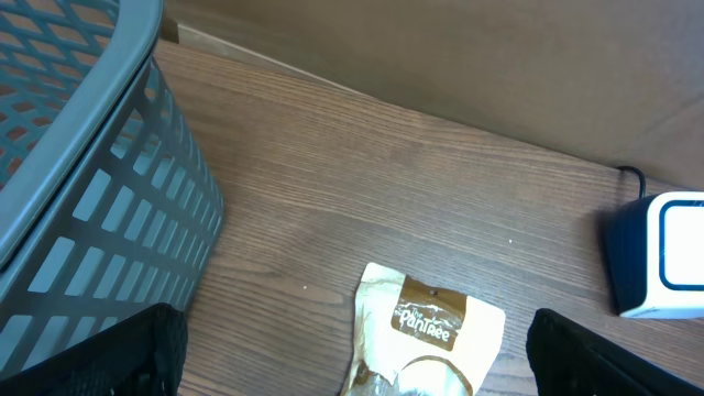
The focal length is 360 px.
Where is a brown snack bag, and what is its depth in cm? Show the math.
Pixel: (429, 330)
Edge pixels: (354, 328), (498, 349)
Span in pixels = √((498 - 354)² + (349 - 328)²) = 146 px
Real span ≈ 14.8 cm
Depth = focal length × real span / span in pixels = 360 × 14.8 / 146 = 36.5 cm
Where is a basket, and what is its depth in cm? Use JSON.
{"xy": [111, 197], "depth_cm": 18.6}
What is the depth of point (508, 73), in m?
0.39
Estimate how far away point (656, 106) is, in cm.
35.3
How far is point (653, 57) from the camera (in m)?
0.31
